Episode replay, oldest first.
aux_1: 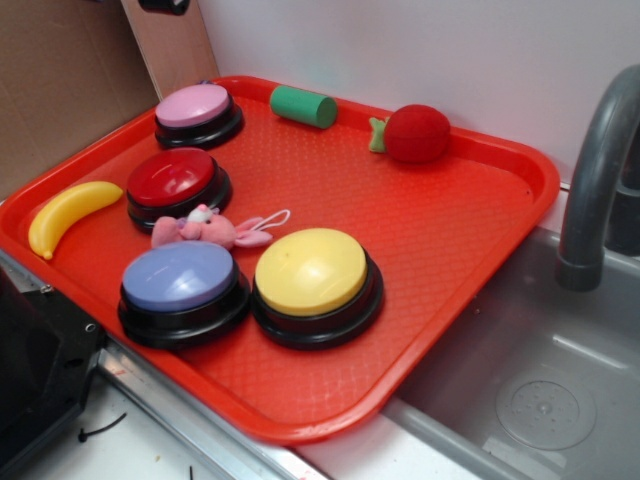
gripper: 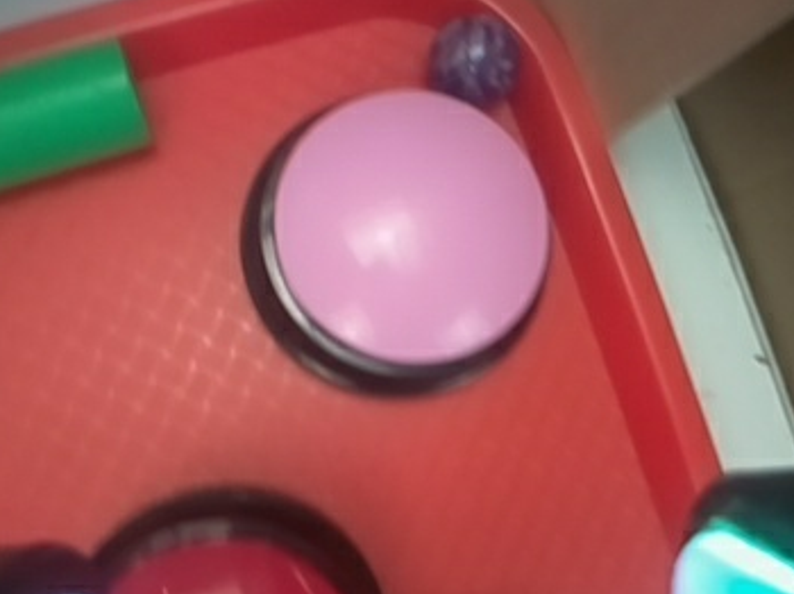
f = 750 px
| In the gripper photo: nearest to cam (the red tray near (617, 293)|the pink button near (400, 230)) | the pink button |
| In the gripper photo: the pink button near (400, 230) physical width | 7 cm |
